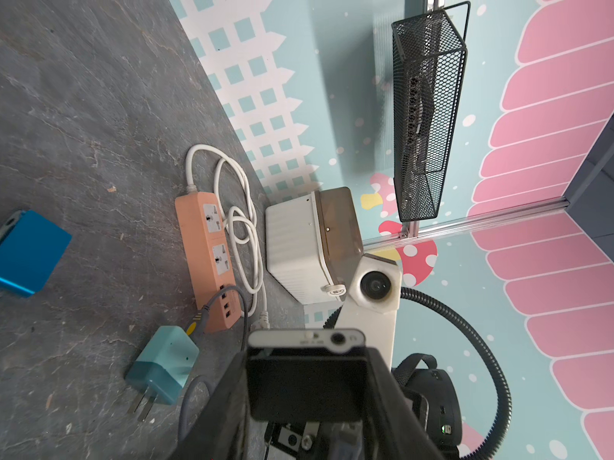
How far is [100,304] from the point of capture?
0.189m

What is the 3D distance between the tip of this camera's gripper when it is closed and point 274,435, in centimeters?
13.3

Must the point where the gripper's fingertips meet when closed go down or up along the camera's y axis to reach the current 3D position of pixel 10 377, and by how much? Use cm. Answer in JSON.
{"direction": "down", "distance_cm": 2.5}

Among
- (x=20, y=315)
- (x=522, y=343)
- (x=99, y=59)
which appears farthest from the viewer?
(x=522, y=343)

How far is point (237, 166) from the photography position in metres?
0.486

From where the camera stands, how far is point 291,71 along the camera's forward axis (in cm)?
51.6

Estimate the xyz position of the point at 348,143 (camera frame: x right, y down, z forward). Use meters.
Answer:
(0.107, -0.210, 0.659)

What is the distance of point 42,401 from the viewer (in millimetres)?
145

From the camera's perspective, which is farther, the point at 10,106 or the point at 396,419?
the point at 10,106

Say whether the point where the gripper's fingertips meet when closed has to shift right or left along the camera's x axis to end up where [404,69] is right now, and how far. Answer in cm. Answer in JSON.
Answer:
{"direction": "right", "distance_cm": 14.7}

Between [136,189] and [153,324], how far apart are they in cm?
12.0

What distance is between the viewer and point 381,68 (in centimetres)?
53.0

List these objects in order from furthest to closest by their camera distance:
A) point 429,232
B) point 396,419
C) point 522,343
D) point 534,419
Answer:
point 429,232 → point 522,343 → point 534,419 → point 396,419

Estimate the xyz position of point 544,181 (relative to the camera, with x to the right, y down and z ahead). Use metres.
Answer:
(0.753, -0.146, 0.827)

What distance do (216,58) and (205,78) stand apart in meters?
0.062

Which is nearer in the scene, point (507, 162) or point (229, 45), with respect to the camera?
point (229, 45)

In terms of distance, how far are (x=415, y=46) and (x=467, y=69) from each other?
10.22 inches

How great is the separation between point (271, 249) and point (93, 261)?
405 mm

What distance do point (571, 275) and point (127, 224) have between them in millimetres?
1088

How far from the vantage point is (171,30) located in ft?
1.193

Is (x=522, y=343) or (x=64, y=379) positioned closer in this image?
(x=64, y=379)

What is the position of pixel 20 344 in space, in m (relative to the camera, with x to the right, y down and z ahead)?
(-0.158, 0.059, 0.140)

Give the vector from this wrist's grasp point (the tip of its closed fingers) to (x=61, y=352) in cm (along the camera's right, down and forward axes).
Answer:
(-15.2, 2.3, 6.3)

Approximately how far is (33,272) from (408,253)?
95.5cm

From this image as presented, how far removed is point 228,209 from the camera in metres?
0.435

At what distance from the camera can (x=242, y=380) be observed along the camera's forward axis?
0.080m

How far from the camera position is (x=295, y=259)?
0.556m
